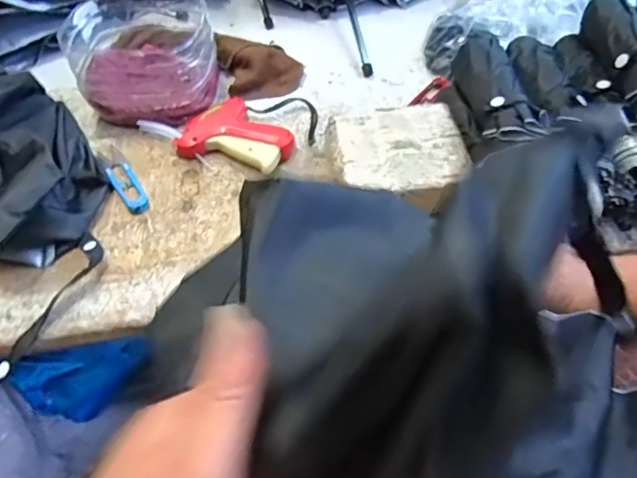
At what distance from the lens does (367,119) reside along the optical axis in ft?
1.764

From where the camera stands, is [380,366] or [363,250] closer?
[380,366]

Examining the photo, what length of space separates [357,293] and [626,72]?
0.389 metres

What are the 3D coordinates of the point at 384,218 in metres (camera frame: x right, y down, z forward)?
(0.034, -0.011, 0.254)

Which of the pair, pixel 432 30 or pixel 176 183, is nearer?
pixel 176 183

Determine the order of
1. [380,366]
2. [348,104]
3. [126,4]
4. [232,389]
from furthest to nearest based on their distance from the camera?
[126,4] > [348,104] > [232,389] > [380,366]

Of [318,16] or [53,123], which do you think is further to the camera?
[318,16]

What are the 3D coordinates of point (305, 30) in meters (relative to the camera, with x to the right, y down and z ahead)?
(-0.019, -0.308, 0.748)

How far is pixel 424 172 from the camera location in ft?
1.604

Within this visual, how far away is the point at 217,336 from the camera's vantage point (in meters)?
0.188

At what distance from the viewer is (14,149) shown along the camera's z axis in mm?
510

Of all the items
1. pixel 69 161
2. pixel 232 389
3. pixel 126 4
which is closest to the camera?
pixel 232 389

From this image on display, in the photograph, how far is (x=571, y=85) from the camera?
0.488 metres

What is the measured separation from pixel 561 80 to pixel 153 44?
514mm

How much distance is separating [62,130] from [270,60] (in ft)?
0.854

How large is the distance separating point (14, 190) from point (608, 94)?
0.563 metres

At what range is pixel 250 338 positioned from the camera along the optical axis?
0.623 ft

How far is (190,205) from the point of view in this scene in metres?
0.544

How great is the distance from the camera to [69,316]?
0.469m

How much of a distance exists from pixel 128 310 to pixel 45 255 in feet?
0.365

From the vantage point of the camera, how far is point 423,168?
491mm

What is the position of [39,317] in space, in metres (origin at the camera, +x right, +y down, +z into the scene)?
(-0.252, 0.071, 0.471)

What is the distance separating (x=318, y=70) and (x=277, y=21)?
0.477 ft
